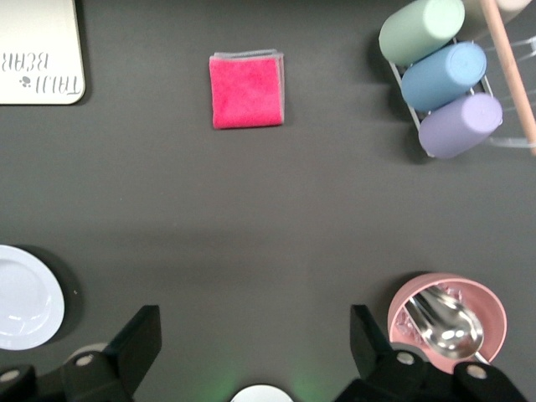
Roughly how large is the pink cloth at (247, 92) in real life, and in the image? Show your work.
Actual span ≈ 12.2 cm
Edge pixels: (245, 52), (249, 126)
Span in the image = √((249 - 245)² + (126 - 52)²) = 74 px
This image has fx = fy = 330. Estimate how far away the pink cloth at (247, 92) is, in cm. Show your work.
Depth = focal length × actual span / span in the image = 330 × 12.2 / 74 = 54.4 cm
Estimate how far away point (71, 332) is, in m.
0.672
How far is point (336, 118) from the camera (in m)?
0.562
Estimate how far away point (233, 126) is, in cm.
55.7
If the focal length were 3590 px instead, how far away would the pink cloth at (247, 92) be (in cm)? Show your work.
Depth = focal length × actual span / span in the image = 3590 × 12.2 / 74 = 591.9 cm
